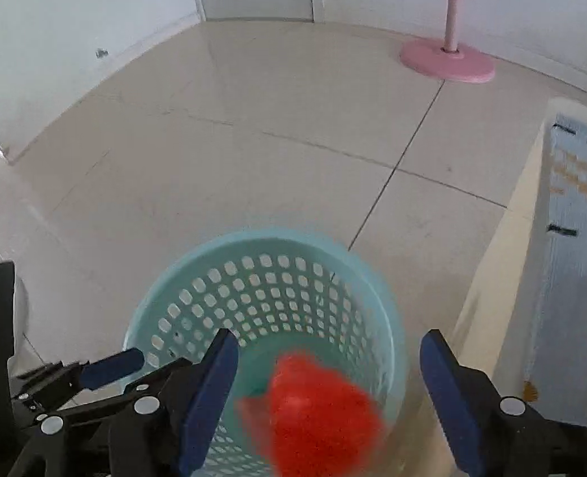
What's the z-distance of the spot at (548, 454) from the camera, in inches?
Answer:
1.9 inches
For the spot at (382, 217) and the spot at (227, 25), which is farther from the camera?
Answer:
the spot at (227, 25)
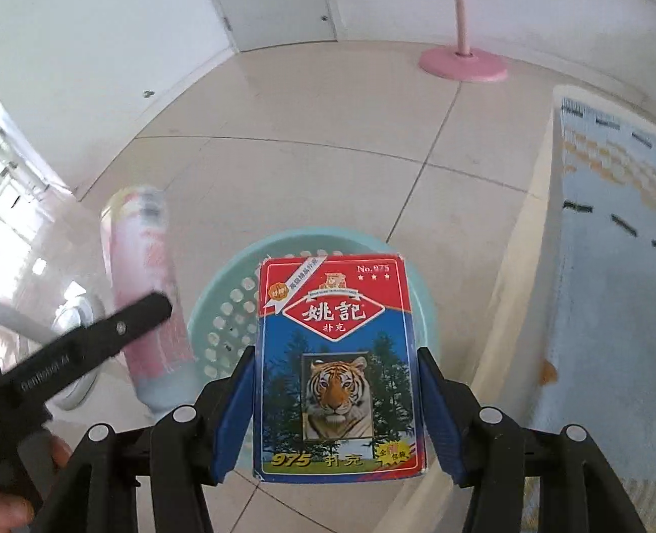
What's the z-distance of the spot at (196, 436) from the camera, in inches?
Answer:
2.7 inches
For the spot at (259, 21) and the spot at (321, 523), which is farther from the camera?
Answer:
the spot at (259, 21)
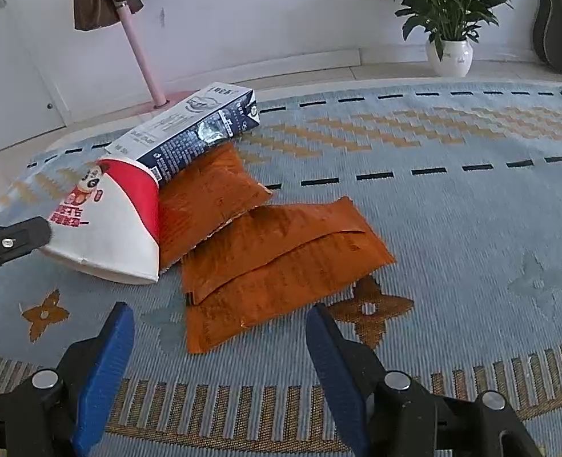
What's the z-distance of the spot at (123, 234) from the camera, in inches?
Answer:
7.5 inches
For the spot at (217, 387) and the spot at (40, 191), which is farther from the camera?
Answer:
the spot at (40, 191)
